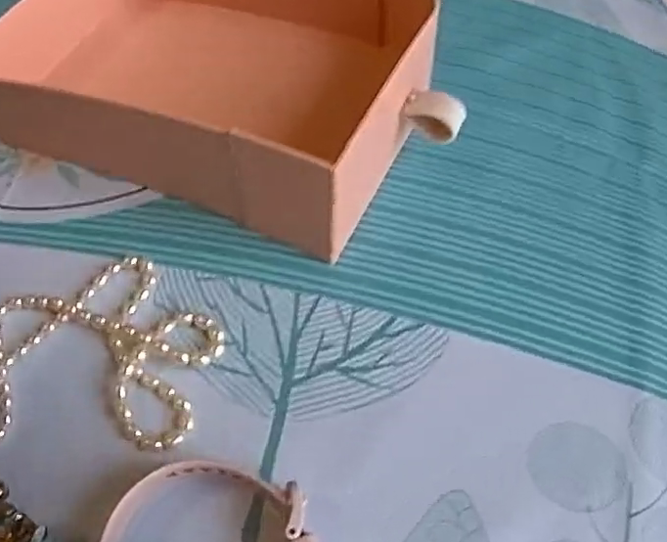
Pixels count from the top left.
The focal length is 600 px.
Question: Looking at this photo, would you say the point at [60, 509] is nearer to the camera than the point at [98, 253]? Answer in JSON.
Answer: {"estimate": true}

Question: Looking at this photo, would you say the point at [403, 458] is nearer to the camera than the pink open box at [206, 63]? Answer in JSON.
Answer: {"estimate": true}

Question: Looking at this photo, would you say the point at [583, 372] is nearer to the camera than the point at [544, 63]? Answer in JSON.
Answer: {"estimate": true}

